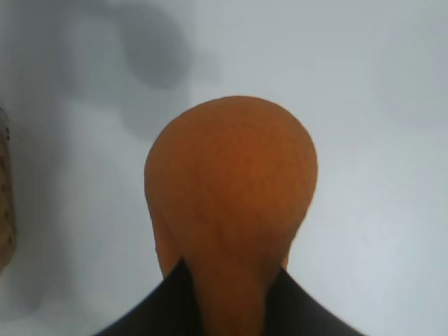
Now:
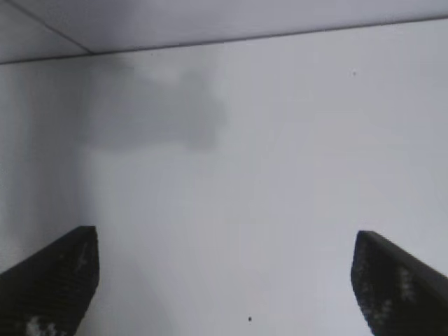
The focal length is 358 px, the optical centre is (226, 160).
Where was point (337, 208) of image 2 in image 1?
[367, 164]
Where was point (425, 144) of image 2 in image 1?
out of view
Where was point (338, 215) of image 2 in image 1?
[367, 171]
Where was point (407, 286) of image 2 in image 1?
on the gripper
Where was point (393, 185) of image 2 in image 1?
[421, 146]
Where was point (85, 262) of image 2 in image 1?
on the gripper
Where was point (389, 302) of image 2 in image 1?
on the gripper
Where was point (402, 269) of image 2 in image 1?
on the gripper
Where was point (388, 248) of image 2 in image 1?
on the gripper
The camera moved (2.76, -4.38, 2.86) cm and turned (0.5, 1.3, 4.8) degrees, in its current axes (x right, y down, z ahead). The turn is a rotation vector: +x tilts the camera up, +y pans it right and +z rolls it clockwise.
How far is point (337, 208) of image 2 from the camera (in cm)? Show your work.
In image 1: (367, 164)
Lens distortion: small
Corrected for the turn = (367, 164) rotated by (-0.5, -1.3, -4.8) degrees = (358, 156)
Shift in y = 156 - 208 = -52 px
Pixels from centre = 156 - 160 = -4 px
Depth = (focal length × move down - pixels from centre × move ahead) / shift = (358 × (-4.38) - (-4) × 2.86) / (-52) = (-1568.04 - (-11.44)) / (-52) = -1556.6 / (-52) = 29.9 cm
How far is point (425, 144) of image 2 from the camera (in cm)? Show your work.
In image 1: out of view, so can't triangulate
Depth ≈ 29.1 cm
